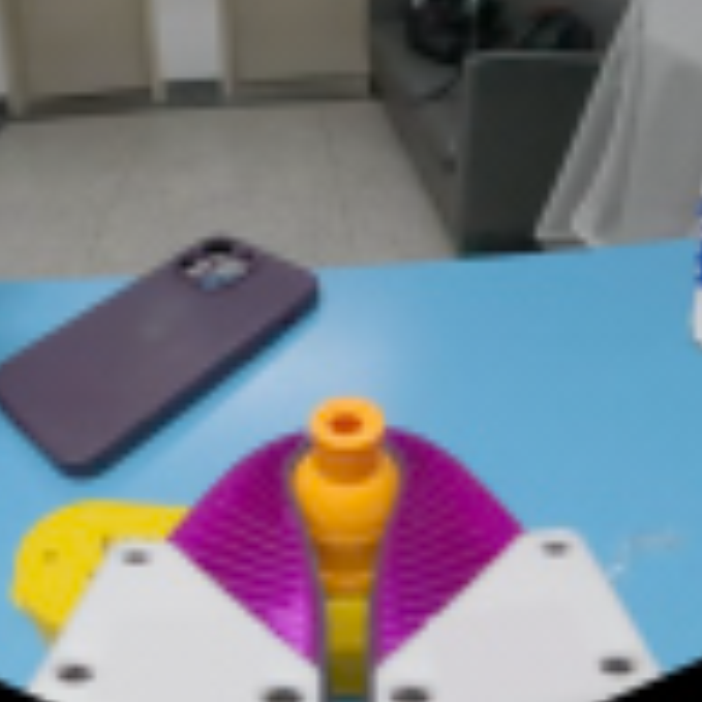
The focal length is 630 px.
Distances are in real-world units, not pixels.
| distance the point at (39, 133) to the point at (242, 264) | 3.04 meters |
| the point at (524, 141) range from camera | 1.53 meters |
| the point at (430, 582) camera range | 0.10 meters |
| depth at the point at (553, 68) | 1.40 meters |
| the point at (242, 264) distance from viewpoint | 0.33 meters |
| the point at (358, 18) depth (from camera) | 3.00 meters |
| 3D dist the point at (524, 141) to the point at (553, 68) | 0.20 meters |
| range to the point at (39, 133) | 2.78 meters |
